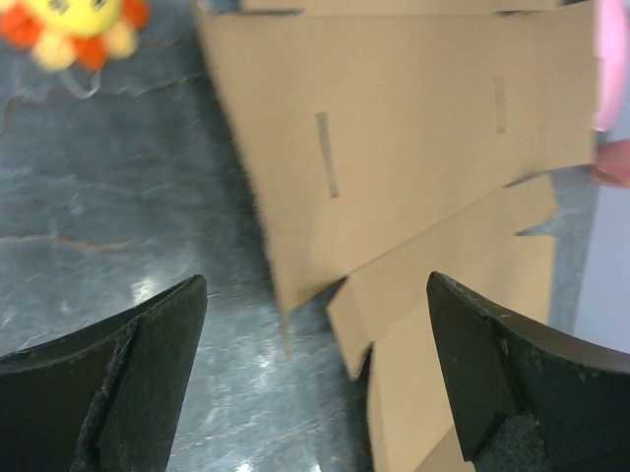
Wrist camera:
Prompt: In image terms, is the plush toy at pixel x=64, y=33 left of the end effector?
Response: Yes.

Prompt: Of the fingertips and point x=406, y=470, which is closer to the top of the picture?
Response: The fingertips.

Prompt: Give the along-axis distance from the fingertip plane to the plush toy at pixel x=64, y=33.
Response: About 8 cm.

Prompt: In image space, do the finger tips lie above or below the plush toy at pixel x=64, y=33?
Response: Below.

